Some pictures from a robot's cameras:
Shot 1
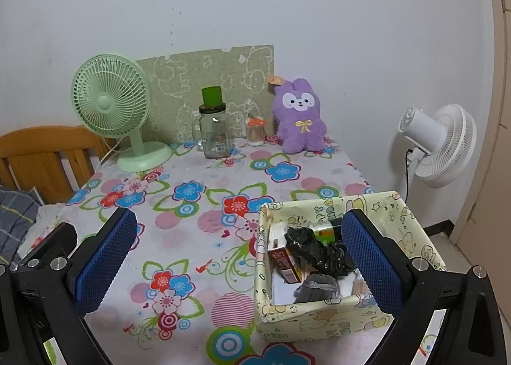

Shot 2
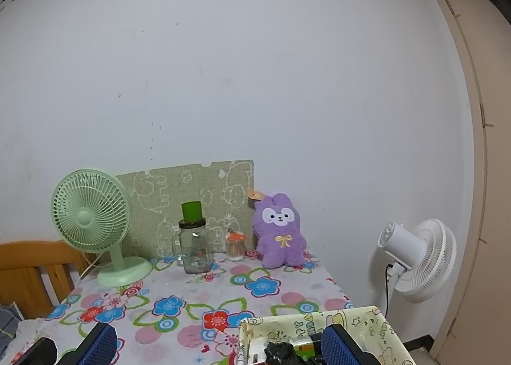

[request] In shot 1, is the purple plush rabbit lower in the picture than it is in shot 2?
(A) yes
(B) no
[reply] B
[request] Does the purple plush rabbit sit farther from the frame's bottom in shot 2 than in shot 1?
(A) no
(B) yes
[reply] A
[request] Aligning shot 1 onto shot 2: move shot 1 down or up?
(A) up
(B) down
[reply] B
